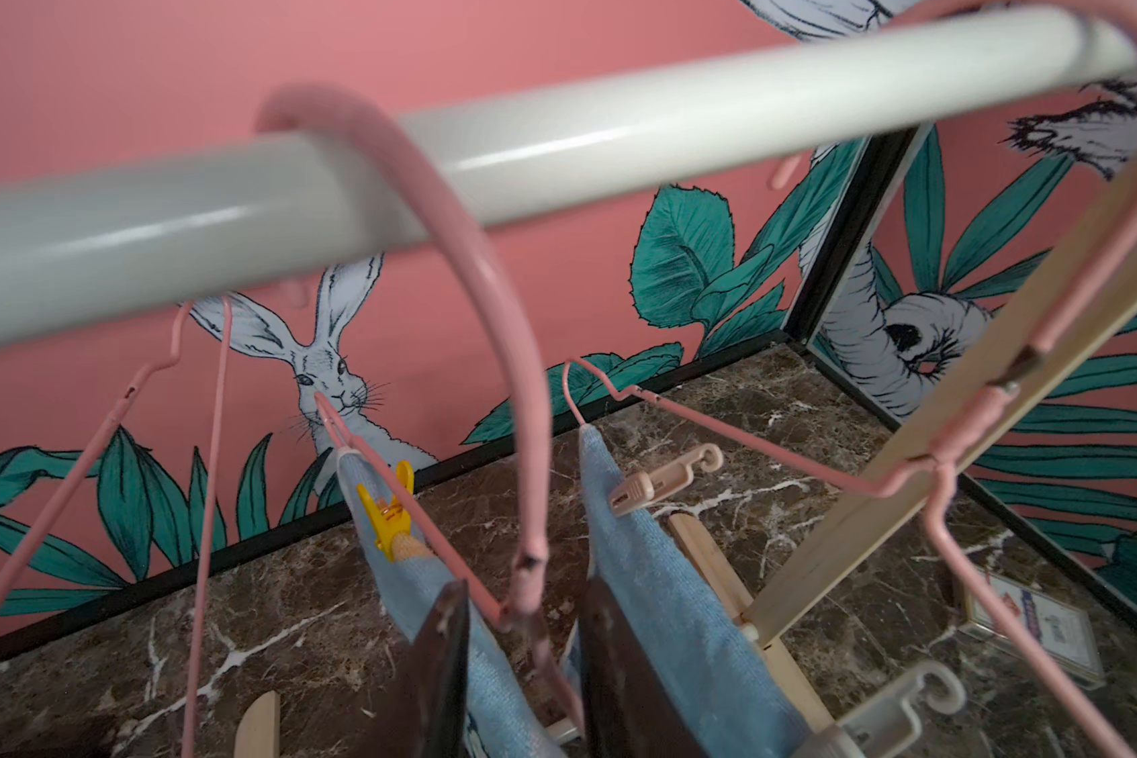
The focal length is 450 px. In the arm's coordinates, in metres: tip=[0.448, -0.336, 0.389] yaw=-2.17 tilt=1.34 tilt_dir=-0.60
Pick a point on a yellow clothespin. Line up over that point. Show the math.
Yellow clothespin: pixel (390, 518)
Where the gripper would land: (516, 598)
Error right in the picture ~ -0.067 m
Error up in the picture ~ 0.085 m
Picture right, in the arm's axes = (cos(yaw), sin(yaw)) = (cos(-2.17), sin(-2.17)) = (-0.564, -0.826)
Picture up, in the arm's axes = (-sin(yaw), cos(yaw)) = (0.826, -0.564)
Move = error right * picture right + error up * picture up = -0.067 * (-0.564, -0.826) + 0.085 * (0.826, -0.564) = (0.108, 0.007) m
New position = tip + move = (0.448, -0.336) + (0.108, 0.007) = (0.556, -0.329) m
Distance to move = sqrt(0.108**2 + 0.007**2) = 0.108 m
Lined up already (within 0.02 m)? 0.108 >= 0.02, so no
